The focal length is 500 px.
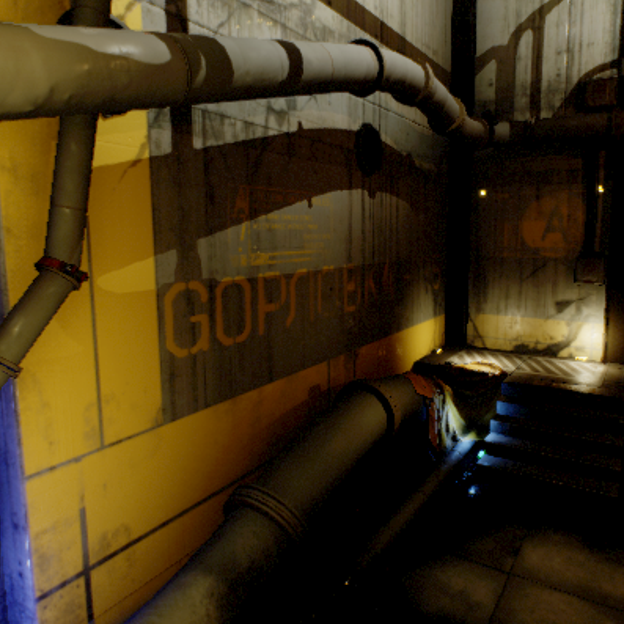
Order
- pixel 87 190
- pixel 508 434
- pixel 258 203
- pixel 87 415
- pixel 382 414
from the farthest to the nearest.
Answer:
pixel 508 434 → pixel 382 414 → pixel 258 203 → pixel 87 415 → pixel 87 190

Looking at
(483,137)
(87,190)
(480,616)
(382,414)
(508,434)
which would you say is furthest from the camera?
(483,137)

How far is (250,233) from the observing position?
20.0 feet

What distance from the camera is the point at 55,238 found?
390 cm

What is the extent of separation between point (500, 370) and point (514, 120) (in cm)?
543

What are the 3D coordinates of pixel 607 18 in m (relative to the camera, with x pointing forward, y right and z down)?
(9.16, 5.79, -5.75)

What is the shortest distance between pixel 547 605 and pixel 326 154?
20.3 feet

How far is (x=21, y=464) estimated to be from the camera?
166 inches

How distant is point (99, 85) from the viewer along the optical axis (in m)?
3.16

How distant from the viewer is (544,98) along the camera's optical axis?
10016mm

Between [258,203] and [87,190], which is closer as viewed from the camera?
[87,190]

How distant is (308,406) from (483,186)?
680 centimetres

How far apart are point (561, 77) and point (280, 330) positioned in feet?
26.6

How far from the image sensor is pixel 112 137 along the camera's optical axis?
180 inches

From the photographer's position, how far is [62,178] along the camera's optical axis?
3.89 meters

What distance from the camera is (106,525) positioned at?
16.0 feet

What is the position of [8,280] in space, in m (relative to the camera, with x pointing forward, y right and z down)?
(4.02, -2.26, -0.25)

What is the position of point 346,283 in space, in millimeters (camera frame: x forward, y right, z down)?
(7986, 583, -460)

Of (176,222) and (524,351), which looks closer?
(176,222)

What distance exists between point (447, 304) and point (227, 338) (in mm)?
7141

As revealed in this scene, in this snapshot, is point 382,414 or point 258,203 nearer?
point 258,203

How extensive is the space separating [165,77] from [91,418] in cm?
295

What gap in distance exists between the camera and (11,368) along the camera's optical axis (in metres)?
3.71
